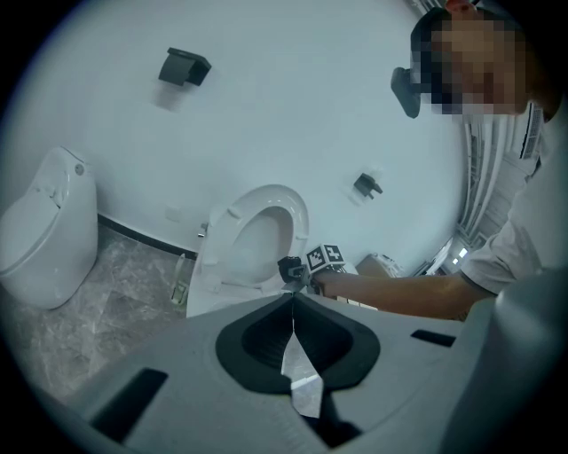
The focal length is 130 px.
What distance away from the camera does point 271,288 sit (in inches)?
22.76

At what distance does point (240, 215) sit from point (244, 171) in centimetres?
34.7

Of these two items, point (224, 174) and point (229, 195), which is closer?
point (224, 174)

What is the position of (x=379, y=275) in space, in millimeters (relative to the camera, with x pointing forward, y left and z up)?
(1205, -947, -511)

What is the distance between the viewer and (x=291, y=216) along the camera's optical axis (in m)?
0.446

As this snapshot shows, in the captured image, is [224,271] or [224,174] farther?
[224,174]

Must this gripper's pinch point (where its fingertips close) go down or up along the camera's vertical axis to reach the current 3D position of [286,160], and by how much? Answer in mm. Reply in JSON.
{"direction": "up", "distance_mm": 384}

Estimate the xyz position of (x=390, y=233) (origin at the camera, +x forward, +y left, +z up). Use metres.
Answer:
(1.250, -1.106, -0.076)

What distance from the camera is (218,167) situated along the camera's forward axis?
572 mm

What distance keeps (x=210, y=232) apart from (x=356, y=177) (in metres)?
0.846

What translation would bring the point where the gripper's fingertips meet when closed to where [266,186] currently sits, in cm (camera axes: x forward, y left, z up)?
(27.7, 7.3, 17.2)

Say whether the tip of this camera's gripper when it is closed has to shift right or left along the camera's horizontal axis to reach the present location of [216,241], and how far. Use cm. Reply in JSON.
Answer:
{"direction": "left", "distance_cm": 23.3}

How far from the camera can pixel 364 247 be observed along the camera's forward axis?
1.266 metres

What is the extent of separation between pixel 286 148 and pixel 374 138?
1.778 feet

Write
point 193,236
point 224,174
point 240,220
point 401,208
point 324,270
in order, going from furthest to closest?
point 401,208 > point 193,236 > point 224,174 > point 240,220 > point 324,270

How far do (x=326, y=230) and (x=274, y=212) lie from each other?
64.5cm

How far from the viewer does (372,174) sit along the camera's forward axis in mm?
768

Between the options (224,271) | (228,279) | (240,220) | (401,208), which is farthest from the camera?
(401,208)

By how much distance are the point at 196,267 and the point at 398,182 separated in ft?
4.589

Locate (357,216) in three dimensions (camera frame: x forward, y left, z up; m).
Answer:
(0.980, -0.534, 0.077)

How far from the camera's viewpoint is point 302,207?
459mm

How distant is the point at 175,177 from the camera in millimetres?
535

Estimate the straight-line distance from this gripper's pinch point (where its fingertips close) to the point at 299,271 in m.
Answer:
0.306

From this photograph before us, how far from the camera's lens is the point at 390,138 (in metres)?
0.646

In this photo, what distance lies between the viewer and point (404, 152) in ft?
2.348

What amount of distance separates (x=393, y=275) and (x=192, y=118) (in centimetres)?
210.5

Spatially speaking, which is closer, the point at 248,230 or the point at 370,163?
the point at 248,230
